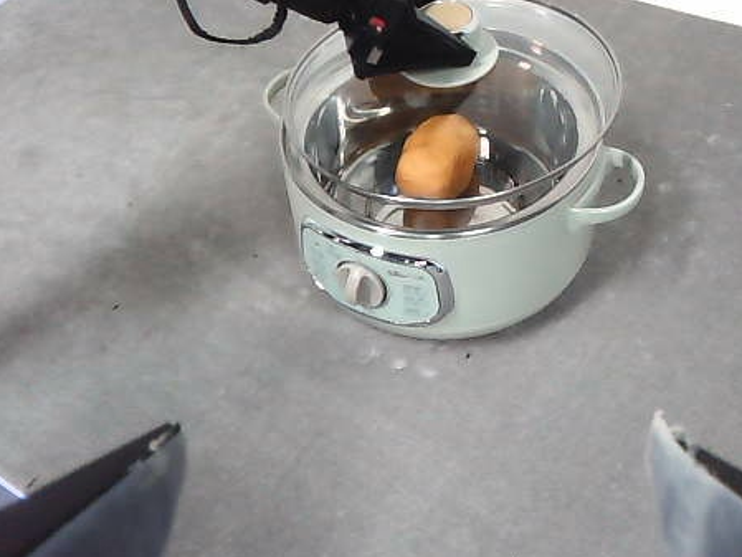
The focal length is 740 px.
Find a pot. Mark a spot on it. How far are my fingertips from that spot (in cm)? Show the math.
Where the fingertips would meet: at (435, 477), depth ≈ 12.3 cm
Pot: at (503, 250), depth ≈ 49.5 cm
Forward = object depth - fingertip depth = 49.5 - 12.3 = 37.2 cm
Right of the fingertips ≈ 4.8 cm
Down from the fingertips ≈ -6.2 cm
Distance = √(forward² + right² + down²) = √(37.2² + 4.8² + (-6.2)²) = 38.0 cm
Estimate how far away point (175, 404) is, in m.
0.564
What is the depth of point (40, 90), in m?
0.802
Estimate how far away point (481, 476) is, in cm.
51.8
